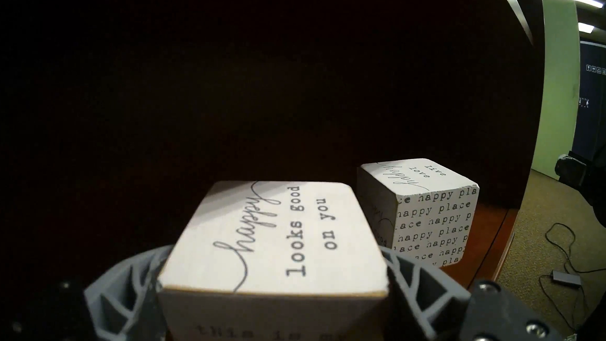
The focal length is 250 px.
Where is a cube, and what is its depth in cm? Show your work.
Position in the image: (272, 277)
Edge pixels: (162, 288), (387, 291)
Apparent span = sqrt((387 - 162)^2 + (291 - 288)^2) = 225 px
Physical span ≈ 7.4 cm
Depth = focal length * physical span / apparent span = 250 * 7.4 / 225 = 8.2 cm
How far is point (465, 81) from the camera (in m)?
0.417
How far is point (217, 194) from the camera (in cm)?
13.3
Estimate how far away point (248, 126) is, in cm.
35.0
